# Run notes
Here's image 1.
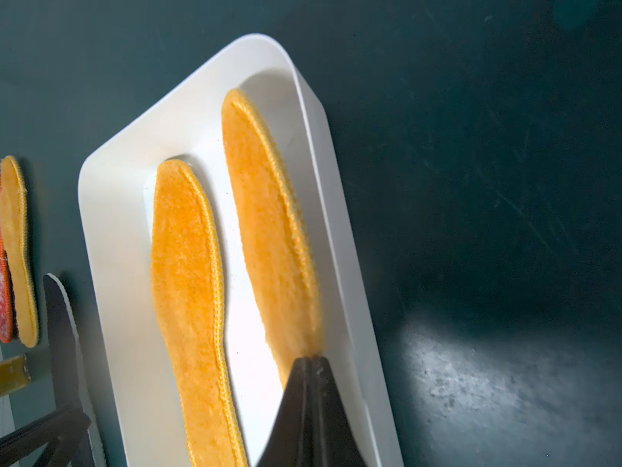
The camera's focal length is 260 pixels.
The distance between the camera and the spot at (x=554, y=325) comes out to 11cm.
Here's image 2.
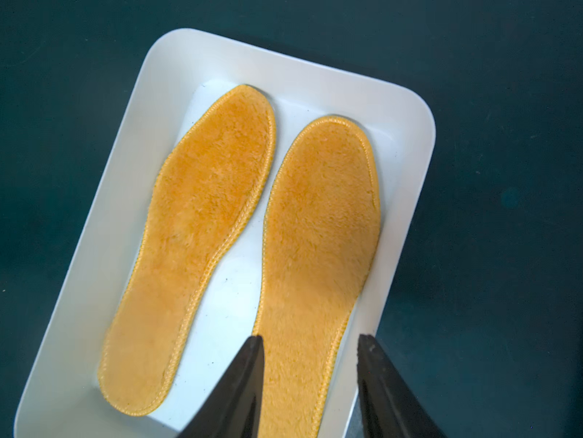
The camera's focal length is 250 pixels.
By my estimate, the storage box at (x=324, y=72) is 15cm from the camera.
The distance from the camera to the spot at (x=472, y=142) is 17cm.
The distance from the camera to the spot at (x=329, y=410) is 16cm.
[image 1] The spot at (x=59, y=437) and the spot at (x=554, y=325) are 30cm apart.
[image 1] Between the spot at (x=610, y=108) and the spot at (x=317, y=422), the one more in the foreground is the spot at (x=317, y=422).
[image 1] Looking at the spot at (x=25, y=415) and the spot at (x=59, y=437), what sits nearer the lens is the spot at (x=59, y=437).
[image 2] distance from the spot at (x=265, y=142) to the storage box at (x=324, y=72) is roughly 6cm
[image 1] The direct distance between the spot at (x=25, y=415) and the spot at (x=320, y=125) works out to 58cm.
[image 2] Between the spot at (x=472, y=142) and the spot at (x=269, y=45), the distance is 17cm.
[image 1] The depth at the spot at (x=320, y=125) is 13cm.
